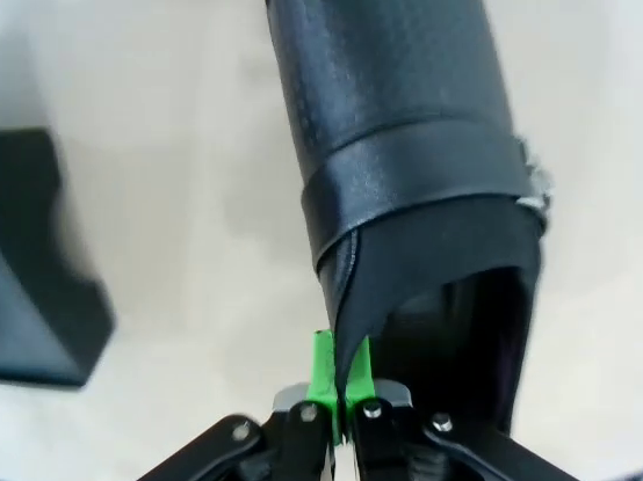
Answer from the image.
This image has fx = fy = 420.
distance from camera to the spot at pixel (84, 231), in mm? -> 277 millimetres
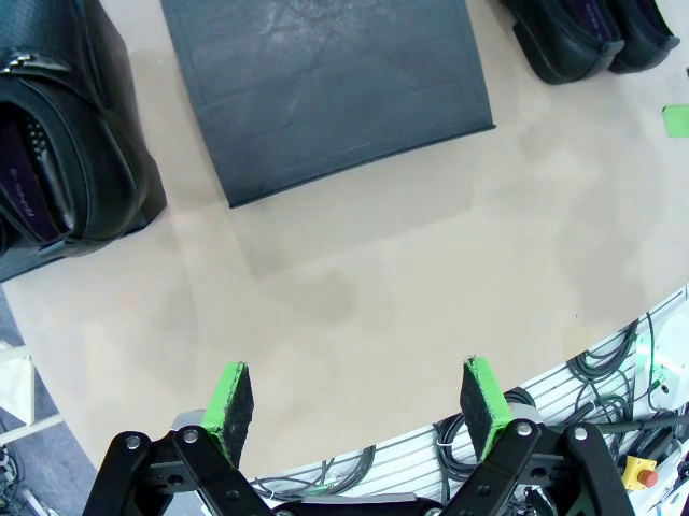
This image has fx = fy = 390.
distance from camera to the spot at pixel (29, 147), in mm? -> 191 millimetres
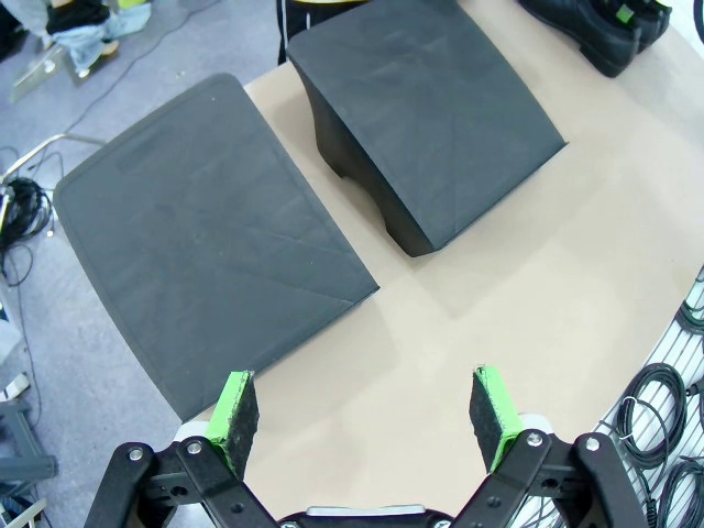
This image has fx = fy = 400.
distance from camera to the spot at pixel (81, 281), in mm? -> 1274 millimetres
